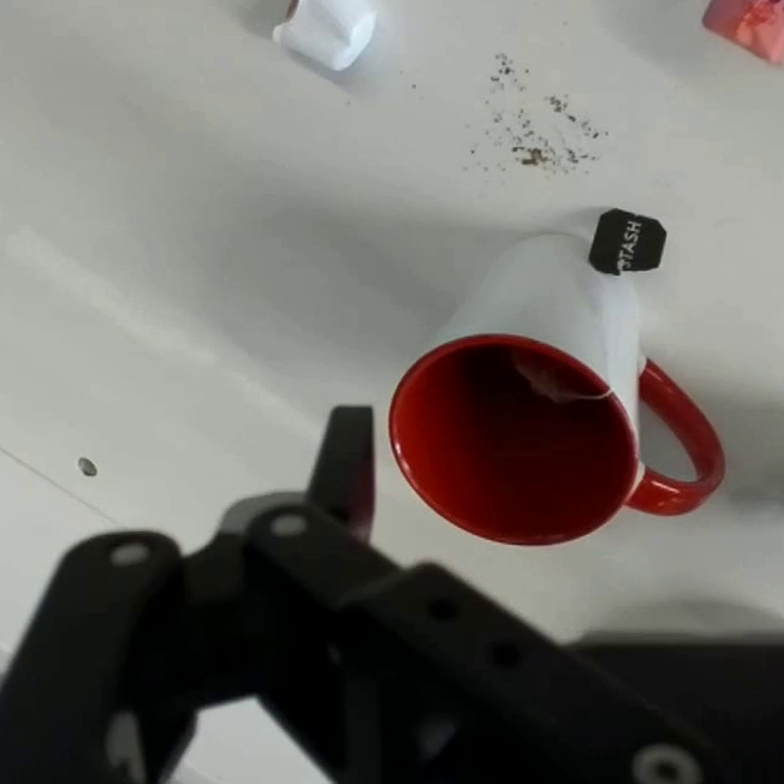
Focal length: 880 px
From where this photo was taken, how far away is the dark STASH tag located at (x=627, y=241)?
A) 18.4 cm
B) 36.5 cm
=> B) 36.5 cm
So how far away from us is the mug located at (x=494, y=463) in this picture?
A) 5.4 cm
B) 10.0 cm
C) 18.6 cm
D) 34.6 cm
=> D) 34.6 cm
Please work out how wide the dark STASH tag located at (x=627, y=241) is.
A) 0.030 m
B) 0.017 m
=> A) 0.030 m
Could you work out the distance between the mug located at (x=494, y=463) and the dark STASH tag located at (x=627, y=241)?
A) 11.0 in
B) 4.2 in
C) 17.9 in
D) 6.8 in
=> B) 4.2 in
